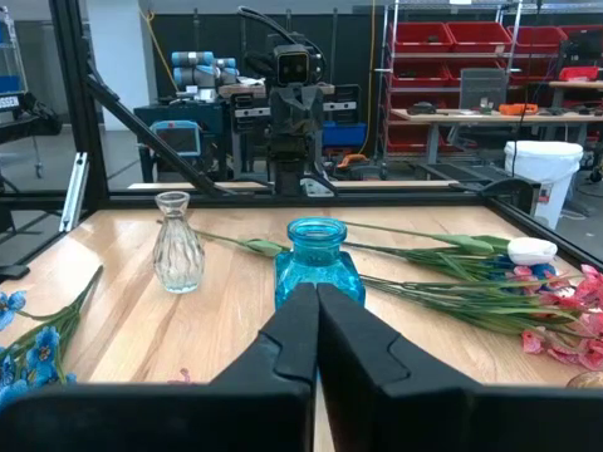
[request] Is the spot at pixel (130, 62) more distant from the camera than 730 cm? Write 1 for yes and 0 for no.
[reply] 0
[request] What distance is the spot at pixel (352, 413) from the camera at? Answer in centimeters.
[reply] Its depth is about 7.2 cm.
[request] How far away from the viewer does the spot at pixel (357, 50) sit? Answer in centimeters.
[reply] Depth: 447.2 cm.
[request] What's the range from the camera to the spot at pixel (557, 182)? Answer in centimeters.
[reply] Roughly 273.4 cm.
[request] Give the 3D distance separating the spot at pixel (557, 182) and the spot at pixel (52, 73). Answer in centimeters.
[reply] The distance is about 523.0 cm.
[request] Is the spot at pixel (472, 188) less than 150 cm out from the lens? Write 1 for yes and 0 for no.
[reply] 1
